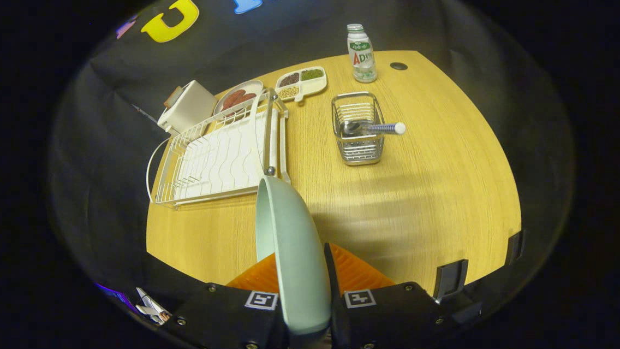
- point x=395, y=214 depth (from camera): 255 millimetres
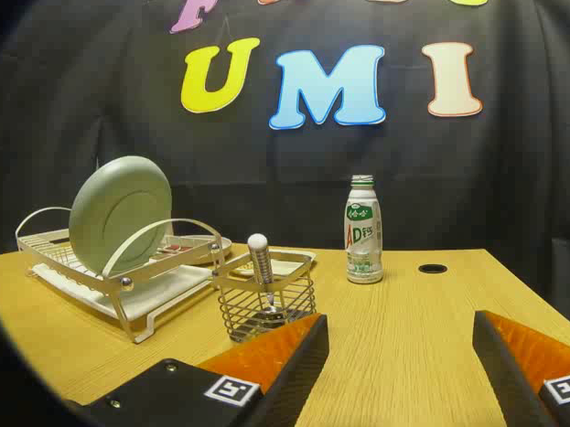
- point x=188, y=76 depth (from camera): 984 millimetres
